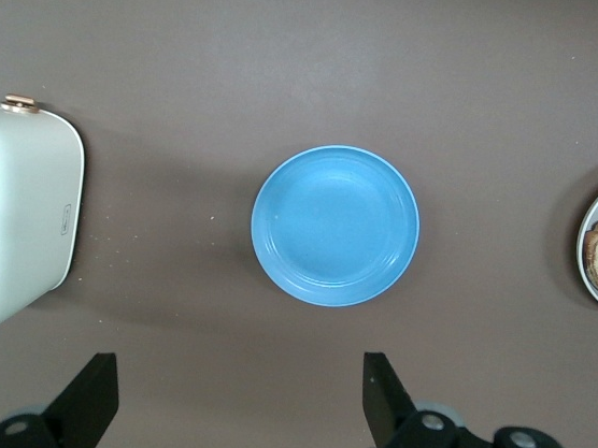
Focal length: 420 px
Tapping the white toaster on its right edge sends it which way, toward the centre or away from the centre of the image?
away from the centre

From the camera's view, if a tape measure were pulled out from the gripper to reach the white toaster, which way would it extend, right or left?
left

